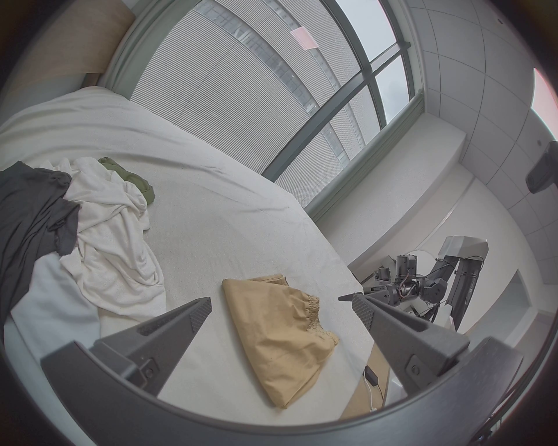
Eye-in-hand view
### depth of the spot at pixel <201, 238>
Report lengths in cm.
Depth: 33.4 centimetres.

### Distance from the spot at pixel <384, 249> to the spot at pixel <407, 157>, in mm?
roughly 1443 millimetres

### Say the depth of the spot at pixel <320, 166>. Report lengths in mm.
Its depth is about 1631 millimetres.

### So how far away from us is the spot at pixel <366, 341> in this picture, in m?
Depth: 0.485 metres.

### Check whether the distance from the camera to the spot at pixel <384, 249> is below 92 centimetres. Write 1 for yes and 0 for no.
0

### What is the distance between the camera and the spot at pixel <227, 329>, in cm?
It's roughly 22.5 centimetres from the lens.

